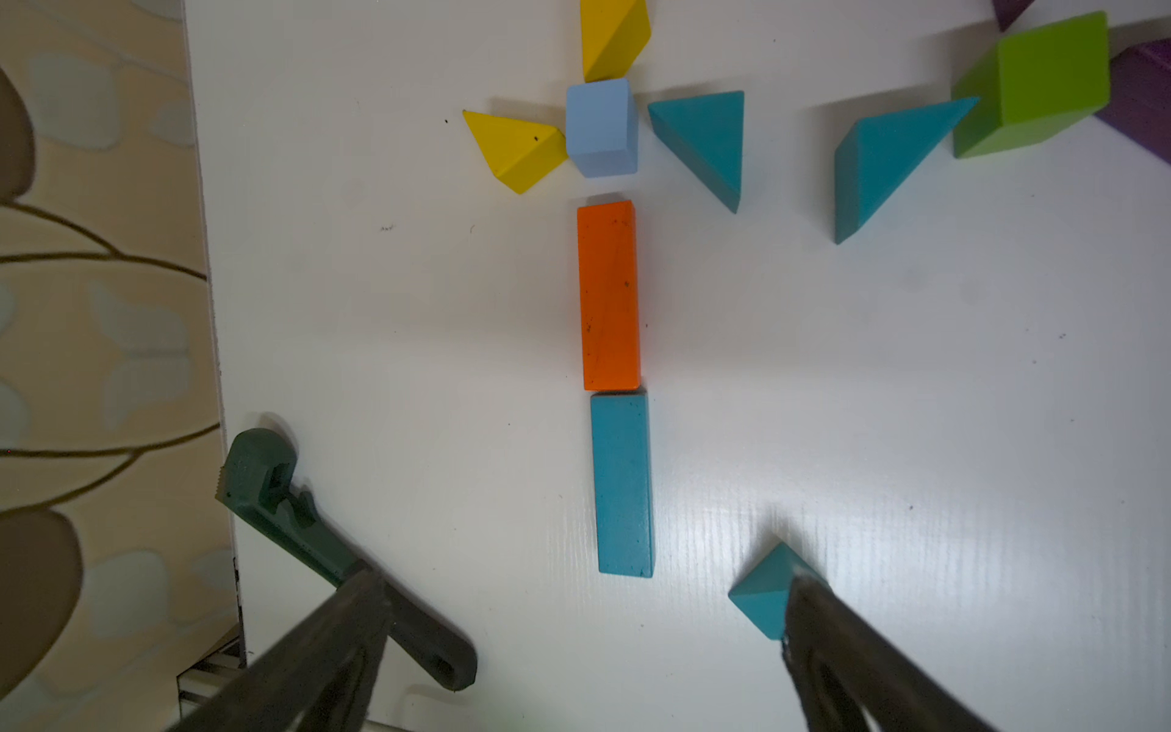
Measure the width of the orange bar @ x=607, y=268 from the image. Answer in cm.
Answer: 2.9
